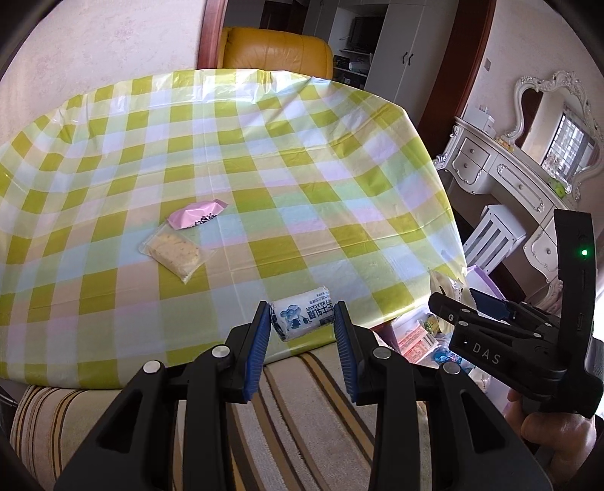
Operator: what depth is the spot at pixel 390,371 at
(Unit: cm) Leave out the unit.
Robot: 6.6
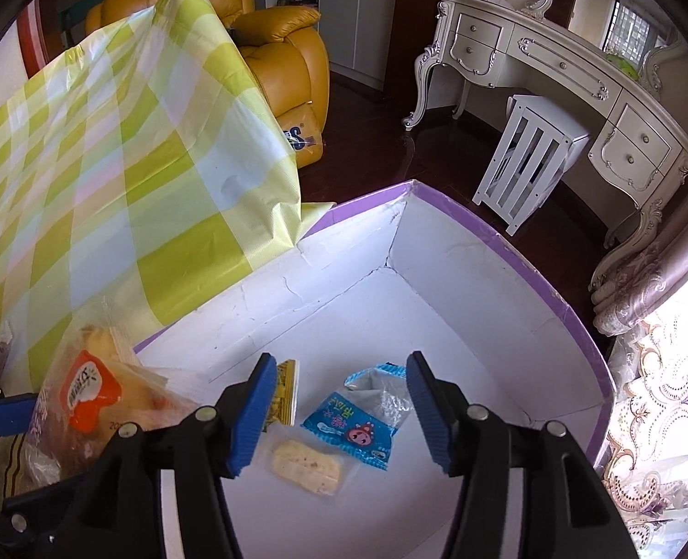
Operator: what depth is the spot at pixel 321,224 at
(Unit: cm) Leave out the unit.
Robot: 18.3
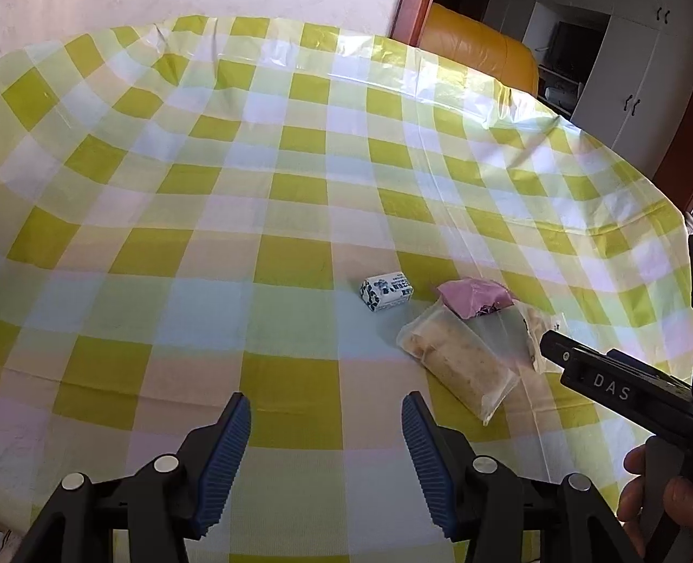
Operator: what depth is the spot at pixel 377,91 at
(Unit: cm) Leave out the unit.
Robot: 46.2
